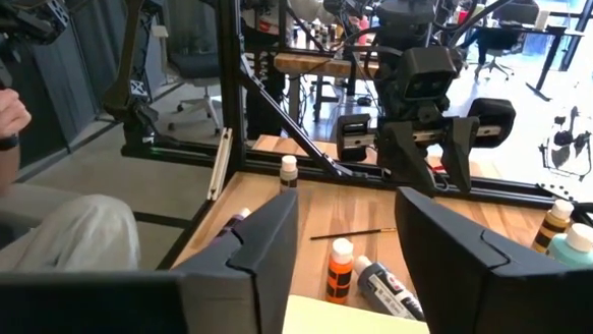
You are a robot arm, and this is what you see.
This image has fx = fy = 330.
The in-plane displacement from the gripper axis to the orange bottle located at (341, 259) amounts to 13 mm to the right and 234 mm down.
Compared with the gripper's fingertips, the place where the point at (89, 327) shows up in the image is lower.
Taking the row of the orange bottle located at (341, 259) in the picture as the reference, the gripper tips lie above it.
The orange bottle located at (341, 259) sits 350 mm from the gripper's fingertips.
